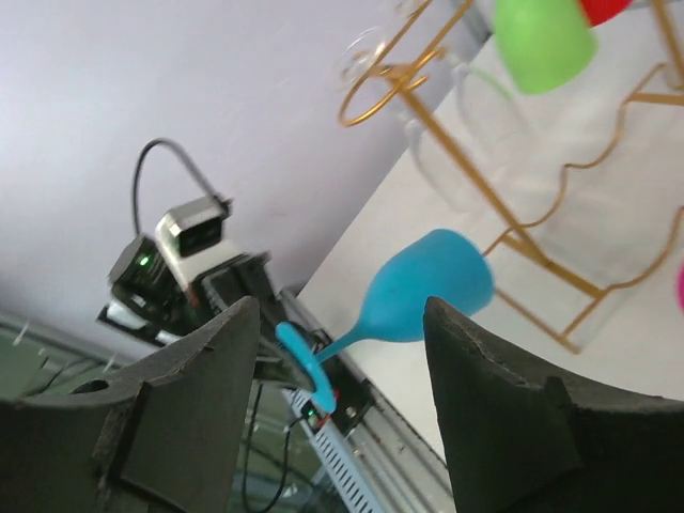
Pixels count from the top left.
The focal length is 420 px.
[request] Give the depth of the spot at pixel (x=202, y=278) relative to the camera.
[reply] Roughly 13.2 inches.
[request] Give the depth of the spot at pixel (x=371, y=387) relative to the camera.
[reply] Roughly 24.0 inches.
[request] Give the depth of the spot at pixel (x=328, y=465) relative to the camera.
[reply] Roughly 23.0 inches.
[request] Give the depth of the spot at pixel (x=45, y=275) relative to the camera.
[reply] Roughly 28.2 inches.
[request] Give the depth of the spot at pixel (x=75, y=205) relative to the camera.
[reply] Roughly 27.6 inches.
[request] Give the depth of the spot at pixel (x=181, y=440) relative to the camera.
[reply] Roughly 3.0 inches.
